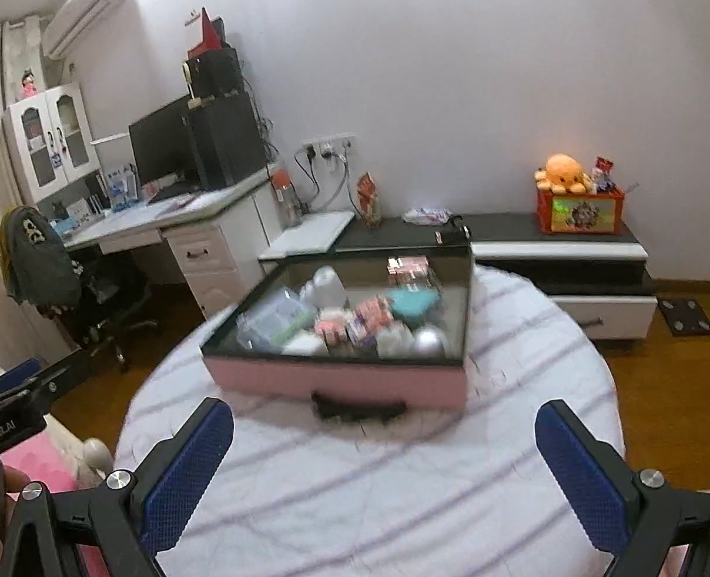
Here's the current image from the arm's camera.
1. Is the surface at (653, 400) farther from the camera than the surface at (436, 319), or is it the other way around?
the surface at (653, 400)
2. depth of the surface at (385, 20) relative to the surface at (104, 502), how much more
I need it in cm. Roughly is fine. Don't use digits.
one hundred eight centimetres
3. Tell me: the surface at (336, 221) or the surface at (516, 131), which is nearer the camera?
the surface at (516, 131)
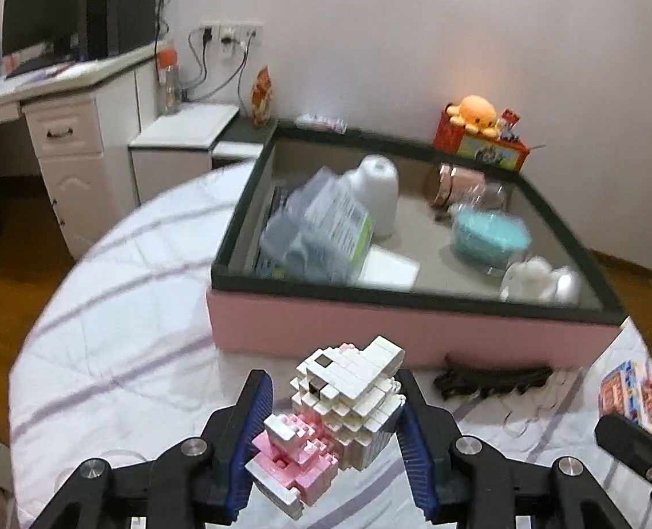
4. Is the surface at (398, 243) farther from the camera than the surface at (442, 90), or is it the other way around?
the surface at (442, 90)
5. depth of the surface at (117, 229) relative to the surface at (458, 313), how much more
I need it in cm. Roughly is fine. Don't use digits.
ten centimetres
6. Tell me: the surface at (366, 195) or the surface at (259, 440), which is nearer the camera?
the surface at (259, 440)
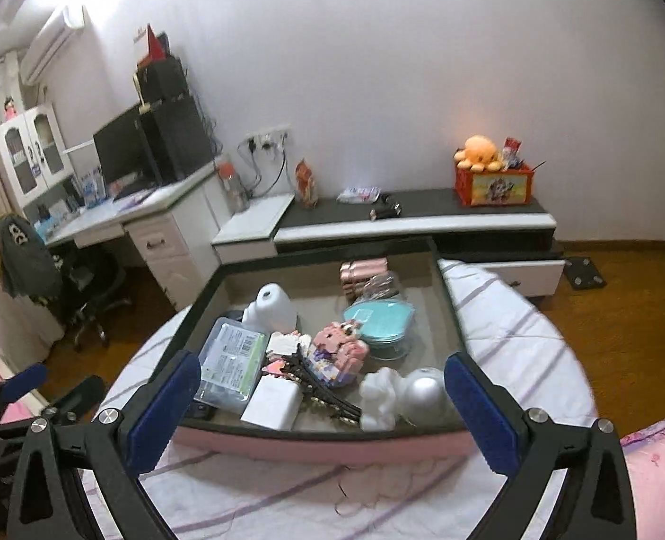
7. Is the surface at (158, 175) farther from the camera than the surface at (389, 369), or is it the other way around?
the surface at (158, 175)
8. Tell me: the surface at (432, 178) or the surface at (486, 269), which is nearer the camera?
the surface at (486, 269)
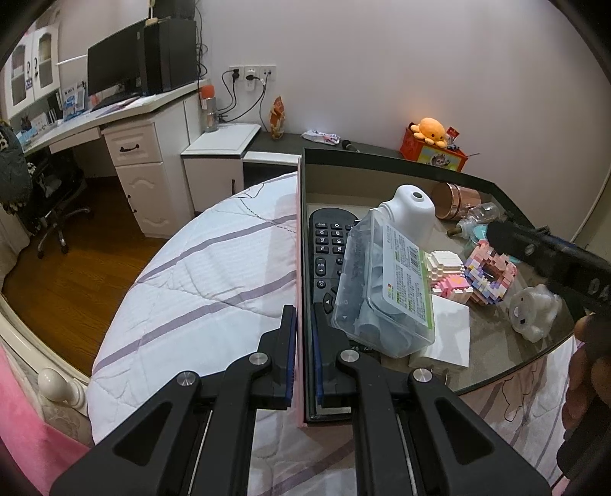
9. Is the surface at (314, 339) farther from the camera than the surface at (474, 363), or is it the other way around?
the surface at (474, 363)
10. Tell me: the surface at (408, 139) or the surface at (417, 300), which is nearer the camera?
the surface at (417, 300)
